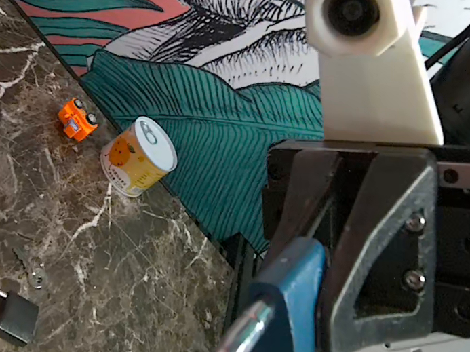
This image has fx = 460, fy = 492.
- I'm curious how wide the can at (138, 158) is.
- 90 millimeters
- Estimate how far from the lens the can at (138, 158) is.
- 548 millimeters
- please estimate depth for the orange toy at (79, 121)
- 541 millimeters
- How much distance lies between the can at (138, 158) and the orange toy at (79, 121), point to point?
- 80 millimeters
